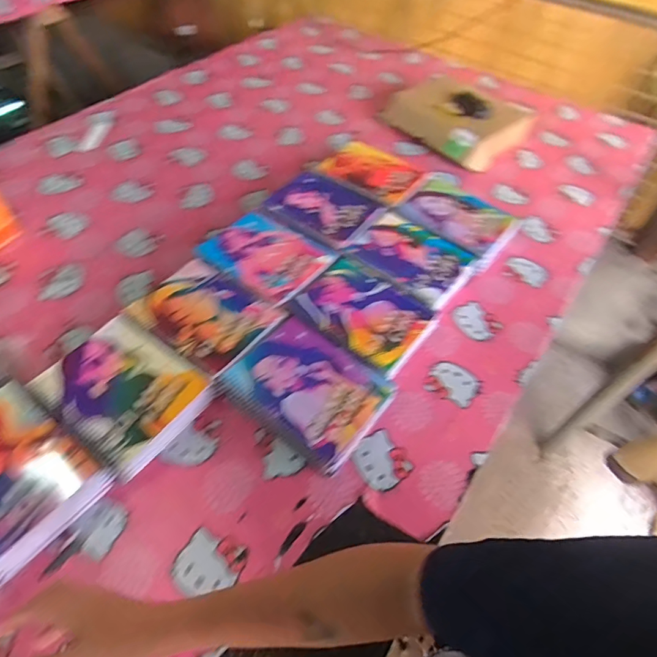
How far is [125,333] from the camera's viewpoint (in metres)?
0.684

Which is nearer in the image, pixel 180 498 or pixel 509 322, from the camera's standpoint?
pixel 180 498

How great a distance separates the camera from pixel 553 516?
5.096 feet

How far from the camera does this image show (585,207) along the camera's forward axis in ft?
3.565

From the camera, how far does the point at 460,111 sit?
112.4 cm

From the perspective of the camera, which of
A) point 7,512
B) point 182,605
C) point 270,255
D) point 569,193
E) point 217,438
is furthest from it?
point 569,193

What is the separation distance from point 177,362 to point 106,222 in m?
0.453

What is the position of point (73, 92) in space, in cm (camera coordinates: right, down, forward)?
(-123.4, -114.0, 219.1)

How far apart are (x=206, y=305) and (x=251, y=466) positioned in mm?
265

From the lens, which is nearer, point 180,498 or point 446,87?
point 180,498

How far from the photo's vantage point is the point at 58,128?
111.4cm

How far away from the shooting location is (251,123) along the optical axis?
1.192m

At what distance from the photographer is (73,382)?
2.072 ft

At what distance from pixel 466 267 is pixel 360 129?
2.024 feet

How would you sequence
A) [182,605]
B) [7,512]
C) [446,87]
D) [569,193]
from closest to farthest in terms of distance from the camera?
1. [182,605]
2. [7,512]
3. [569,193]
4. [446,87]

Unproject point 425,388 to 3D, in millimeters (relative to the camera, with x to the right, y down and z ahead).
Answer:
(154, 95, 722)

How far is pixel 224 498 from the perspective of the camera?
0.594 meters

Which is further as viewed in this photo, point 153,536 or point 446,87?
point 446,87

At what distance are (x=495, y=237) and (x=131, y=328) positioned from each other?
693 millimetres

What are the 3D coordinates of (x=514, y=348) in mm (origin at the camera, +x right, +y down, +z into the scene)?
(319, 34, 775)

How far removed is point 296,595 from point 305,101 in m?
1.230

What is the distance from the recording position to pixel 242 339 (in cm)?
69.6

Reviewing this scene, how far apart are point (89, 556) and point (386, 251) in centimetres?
64.4
